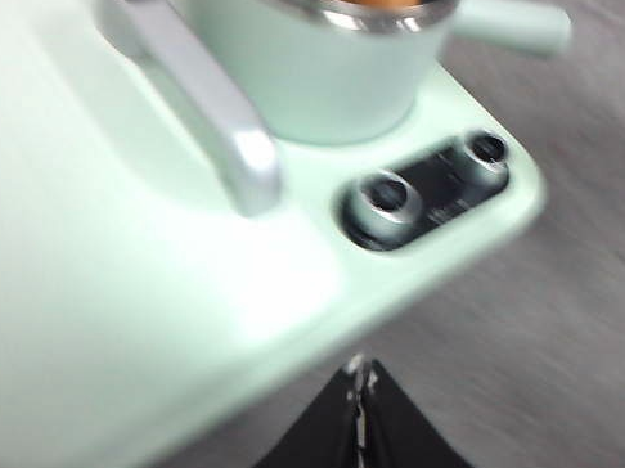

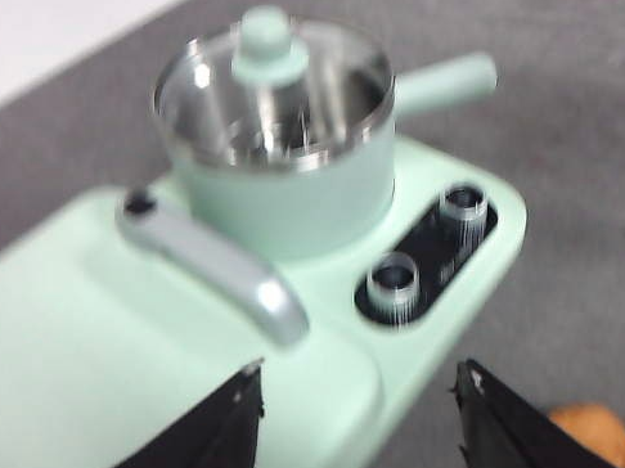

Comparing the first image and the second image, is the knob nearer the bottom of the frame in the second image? yes
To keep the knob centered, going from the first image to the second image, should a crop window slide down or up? down
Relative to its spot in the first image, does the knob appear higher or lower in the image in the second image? lower
